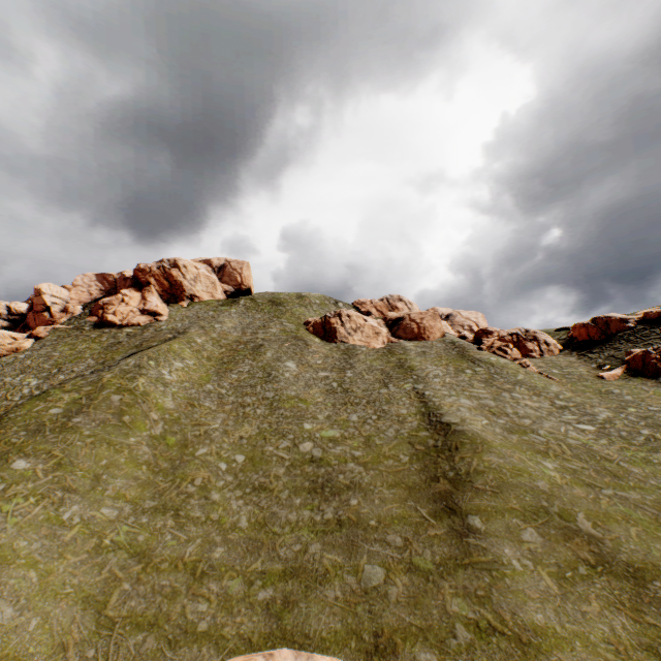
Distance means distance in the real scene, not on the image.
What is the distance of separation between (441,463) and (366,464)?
18.6 ft

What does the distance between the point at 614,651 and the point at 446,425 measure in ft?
54.8

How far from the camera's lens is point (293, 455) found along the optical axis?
1099 inches

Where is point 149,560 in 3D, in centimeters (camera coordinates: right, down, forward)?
(-1018, 1291, 1856)

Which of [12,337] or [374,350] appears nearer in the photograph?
[374,350]

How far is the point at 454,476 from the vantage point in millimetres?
22828

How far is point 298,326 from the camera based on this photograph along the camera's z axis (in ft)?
210

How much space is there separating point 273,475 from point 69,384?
24.4 m

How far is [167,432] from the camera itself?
1182 inches

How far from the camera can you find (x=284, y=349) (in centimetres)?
5128

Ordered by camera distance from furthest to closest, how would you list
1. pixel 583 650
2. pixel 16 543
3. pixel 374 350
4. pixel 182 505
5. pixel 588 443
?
pixel 374 350 > pixel 588 443 > pixel 182 505 > pixel 16 543 > pixel 583 650

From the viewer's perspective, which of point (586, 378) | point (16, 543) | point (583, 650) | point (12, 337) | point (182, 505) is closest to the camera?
point (583, 650)

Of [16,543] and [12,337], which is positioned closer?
[16,543]

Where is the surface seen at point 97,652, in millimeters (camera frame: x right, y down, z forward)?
(-9959, 13757, 14133)

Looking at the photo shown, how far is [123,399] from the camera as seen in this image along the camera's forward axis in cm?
3200

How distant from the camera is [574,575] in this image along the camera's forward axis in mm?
15633

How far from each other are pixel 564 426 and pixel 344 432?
1965 centimetres

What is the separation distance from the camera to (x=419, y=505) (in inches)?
826

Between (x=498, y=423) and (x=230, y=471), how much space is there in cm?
2300

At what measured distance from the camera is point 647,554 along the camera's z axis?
16266 millimetres

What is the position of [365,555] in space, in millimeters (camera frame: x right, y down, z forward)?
(1889, 12266, 18047)

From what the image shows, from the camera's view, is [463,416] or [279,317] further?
[279,317]

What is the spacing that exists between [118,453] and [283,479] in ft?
43.3
